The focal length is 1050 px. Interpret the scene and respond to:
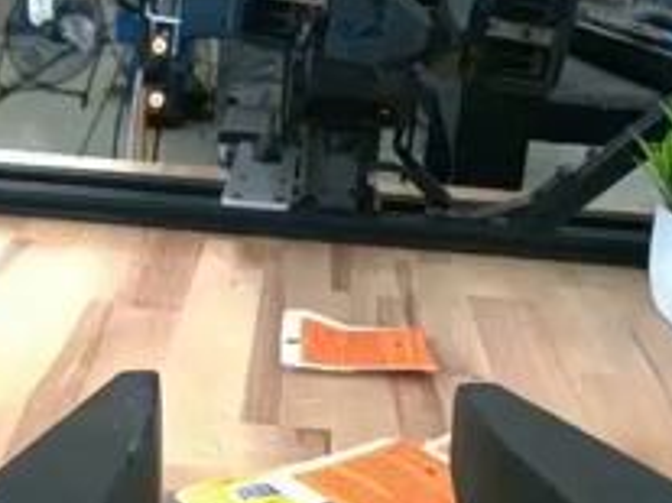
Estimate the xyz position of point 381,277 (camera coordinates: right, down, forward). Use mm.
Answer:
(25, 15, 643)

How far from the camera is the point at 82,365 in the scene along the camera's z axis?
0.501 meters

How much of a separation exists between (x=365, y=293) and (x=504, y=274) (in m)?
0.105

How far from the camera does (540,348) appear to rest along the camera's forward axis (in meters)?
0.575

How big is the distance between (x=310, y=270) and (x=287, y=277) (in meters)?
0.016

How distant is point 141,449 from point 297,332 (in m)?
0.473

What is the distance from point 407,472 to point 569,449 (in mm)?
346

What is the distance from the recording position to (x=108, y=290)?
582 millimetres

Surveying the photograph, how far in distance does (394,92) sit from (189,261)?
0.613ft

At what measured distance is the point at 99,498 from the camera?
2.98 inches

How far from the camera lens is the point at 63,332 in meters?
0.528

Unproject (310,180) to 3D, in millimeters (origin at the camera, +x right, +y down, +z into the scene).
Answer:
(-20, -50, 729)

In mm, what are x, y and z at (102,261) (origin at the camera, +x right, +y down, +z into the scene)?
(-141, 6, 620)

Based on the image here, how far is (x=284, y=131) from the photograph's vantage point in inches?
28.73

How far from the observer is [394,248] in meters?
0.698

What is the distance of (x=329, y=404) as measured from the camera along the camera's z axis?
1.618ft

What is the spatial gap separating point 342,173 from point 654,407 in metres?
0.287

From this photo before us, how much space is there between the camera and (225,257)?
64.5cm
